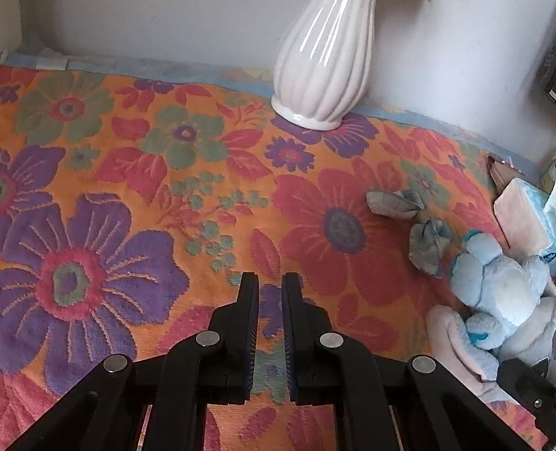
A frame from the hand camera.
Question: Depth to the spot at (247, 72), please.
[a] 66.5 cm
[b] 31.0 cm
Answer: [b] 31.0 cm

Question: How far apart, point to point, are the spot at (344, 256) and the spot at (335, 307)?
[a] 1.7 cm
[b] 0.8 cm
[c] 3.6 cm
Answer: [c] 3.6 cm

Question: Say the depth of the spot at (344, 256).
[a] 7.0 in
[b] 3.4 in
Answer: [a] 7.0 in

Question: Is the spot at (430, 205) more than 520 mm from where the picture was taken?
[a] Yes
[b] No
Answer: [b] No

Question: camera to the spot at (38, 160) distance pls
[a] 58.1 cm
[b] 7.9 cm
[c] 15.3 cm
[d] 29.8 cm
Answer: [c] 15.3 cm

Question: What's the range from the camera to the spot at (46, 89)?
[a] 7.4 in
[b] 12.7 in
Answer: [a] 7.4 in

